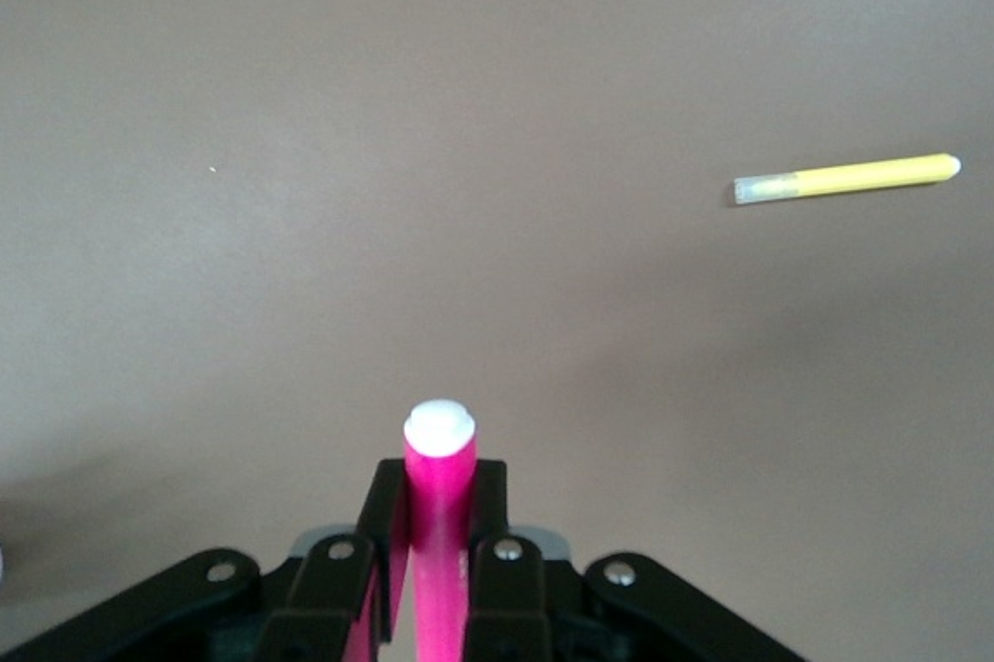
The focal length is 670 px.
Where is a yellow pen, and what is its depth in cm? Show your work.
Location: (929, 168)
Edges: (736, 192), (961, 165)
Apparent size = √((961 − 736)² + (192 − 165)²) = 227 px
Real size ≈ 13.5 cm
Distance from the camera = focal length × real size ÷ apparent size = 670 × 13.5 ÷ 227 = 39.8 cm
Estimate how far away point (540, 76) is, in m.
0.411
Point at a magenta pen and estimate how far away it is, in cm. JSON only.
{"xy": [438, 427], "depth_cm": 13.8}
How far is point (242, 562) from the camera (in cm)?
11.4
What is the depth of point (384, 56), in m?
0.413
